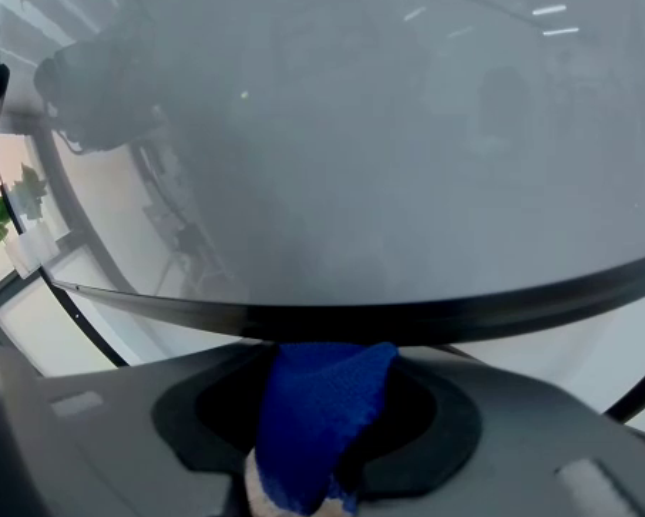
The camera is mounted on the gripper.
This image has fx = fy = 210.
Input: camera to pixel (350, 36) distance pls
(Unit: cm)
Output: Around 3.5 cm.
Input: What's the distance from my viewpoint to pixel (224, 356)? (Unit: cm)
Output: I'd estimate 7.4 cm.
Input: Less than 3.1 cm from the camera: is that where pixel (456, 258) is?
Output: no
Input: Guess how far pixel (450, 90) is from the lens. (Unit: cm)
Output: It's about 3.6 cm away.
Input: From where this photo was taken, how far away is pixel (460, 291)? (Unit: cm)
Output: The camera is 7.6 cm from pixel (460, 291).
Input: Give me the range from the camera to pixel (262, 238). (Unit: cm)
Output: Looks like 7.5 cm.
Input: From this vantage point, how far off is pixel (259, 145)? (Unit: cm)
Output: About 5.6 cm.
